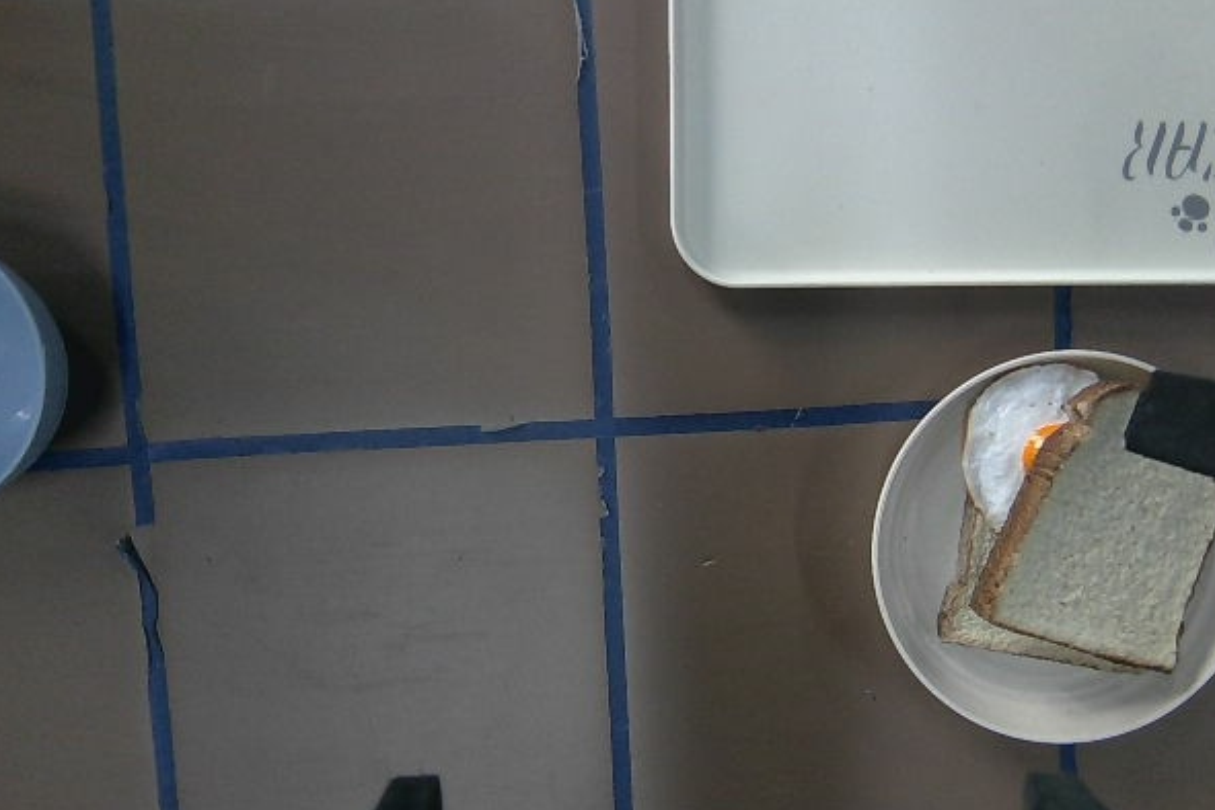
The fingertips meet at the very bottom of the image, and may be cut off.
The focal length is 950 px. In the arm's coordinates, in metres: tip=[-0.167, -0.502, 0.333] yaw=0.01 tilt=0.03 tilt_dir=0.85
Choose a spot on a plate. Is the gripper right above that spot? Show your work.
Plate: at (913, 580)
Where the gripper would land: (663, 511)
Gap right in the picture ~ 0.131 m
Gap up in the picture ~ -0.036 m
Picture right, in the arm's axes = (cos(yaw), sin(yaw)) = (cos(0.01), sin(0.01)) = (1.000, 0.010)
Picture up, in the arm's axes = (-sin(yaw), cos(yaw)) = (-0.010, 1.000)
Move = gap right * picture right + gap up * picture up = 0.131 * (1.000, 0.010) + (-0.036) * (-0.010, 1.000) = (0.131, -0.035) m
Goal = tip + move = (-0.167, -0.502) + (0.131, -0.035) = (-0.036, -0.537) m
Distance to move = sqrt(0.131**2 + (-0.035)**2) = 0.136 m
Lined up (within 0.02 m)? 0.136 >= 0.02, so no
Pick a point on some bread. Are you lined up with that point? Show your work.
Bread: at (1109, 558)
Where the gripper would land: (663, 511)
Gap right in the picture ~ 0.218 m
Gap up in the picture ~ -0.019 m
Picture right, in the arm's axes = (cos(yaw), sin(yaw)) = (cos(0.01), sin(0.01)) = (1.000, 0.010)
Picture up, in the arm's axes = (-sin(yaw), cos(yaw)) = (-0.010, 1.000)
Move = gap right * picture right + gap up * picture up = 0.218 * (1.000, 0.010) + (-0.019) * (-0.010, 1.000) = (0.218, -0.017) m
Goal = tip + move = (-0.167, -0.502) + (0.218, -0.017) = (0.051, -0.519) m
Distance to move = sqrt(0.218**2 + (-0.017)**2) = 0.219 m
Lined up (within 0.02 m)? 0.219 >= 0.02, so no
